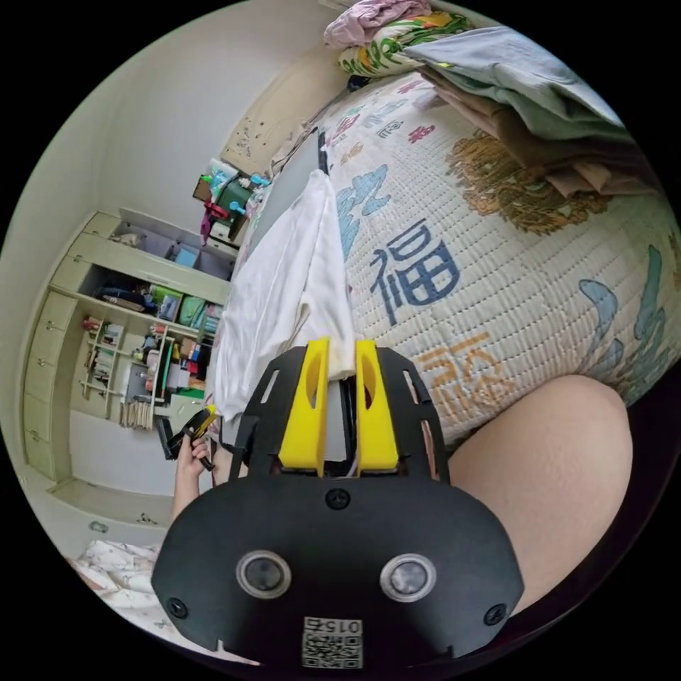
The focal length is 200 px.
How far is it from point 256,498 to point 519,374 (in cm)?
15.5

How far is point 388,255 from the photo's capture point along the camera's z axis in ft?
0.600

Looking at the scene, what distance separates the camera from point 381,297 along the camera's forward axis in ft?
0.587

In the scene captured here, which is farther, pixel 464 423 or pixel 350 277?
pixel 350 277

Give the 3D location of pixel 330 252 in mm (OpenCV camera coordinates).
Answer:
(-12, -113, 225)

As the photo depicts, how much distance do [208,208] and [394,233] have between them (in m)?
2.479

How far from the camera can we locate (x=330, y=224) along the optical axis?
0.826 ft

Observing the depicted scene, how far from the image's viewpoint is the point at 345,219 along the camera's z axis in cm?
25.2

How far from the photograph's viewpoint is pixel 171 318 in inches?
77.44

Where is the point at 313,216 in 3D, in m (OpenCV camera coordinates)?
(-0.044, -0.204, 0.275)

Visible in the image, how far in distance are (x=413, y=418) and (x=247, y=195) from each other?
7.897ft

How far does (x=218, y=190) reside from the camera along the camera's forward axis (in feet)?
4.693

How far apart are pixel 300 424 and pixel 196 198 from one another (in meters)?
2.974

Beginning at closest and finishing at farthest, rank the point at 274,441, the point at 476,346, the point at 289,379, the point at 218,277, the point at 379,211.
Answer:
1. the point at 274,441
2. the point at 289,379
3. the point at 476,346
4. the point at 379,211
5. the point at 218,277

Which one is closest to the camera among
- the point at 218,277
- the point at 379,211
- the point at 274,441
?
the point at 274,441

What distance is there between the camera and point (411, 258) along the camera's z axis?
16.1 cm

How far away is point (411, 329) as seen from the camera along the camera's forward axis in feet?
0.499

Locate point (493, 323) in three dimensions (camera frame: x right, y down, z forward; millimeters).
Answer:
(101, -15, 110)

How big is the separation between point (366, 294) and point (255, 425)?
6.28 inches

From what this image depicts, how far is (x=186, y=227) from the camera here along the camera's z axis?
6.434 ft

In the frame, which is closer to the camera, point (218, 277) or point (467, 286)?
point (467, 286)

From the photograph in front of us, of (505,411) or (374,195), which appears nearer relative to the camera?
(505,411)

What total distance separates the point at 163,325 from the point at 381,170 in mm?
2758
